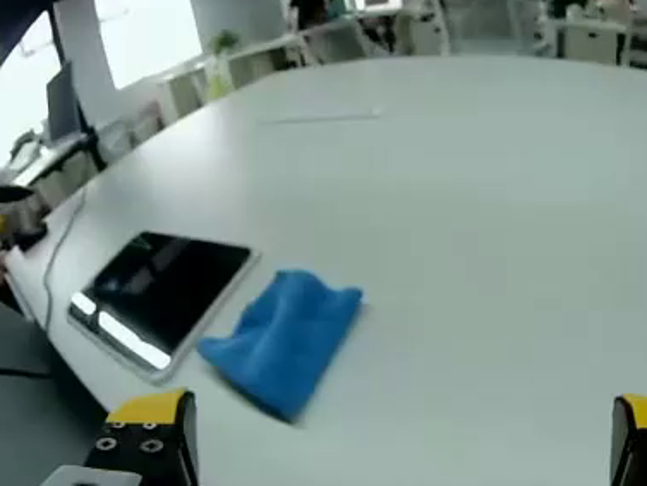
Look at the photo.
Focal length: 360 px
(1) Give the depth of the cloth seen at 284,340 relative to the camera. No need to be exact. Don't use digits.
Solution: nine inches
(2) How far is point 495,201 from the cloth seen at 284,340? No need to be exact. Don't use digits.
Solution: nine inches
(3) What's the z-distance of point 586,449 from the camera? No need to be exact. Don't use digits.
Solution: five inches
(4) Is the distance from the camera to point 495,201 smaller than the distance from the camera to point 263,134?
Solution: yes
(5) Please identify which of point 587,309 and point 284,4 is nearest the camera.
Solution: point 587,309
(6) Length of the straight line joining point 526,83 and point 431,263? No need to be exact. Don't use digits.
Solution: twenty-four inches
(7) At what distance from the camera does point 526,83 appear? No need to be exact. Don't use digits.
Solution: twenty-five inches
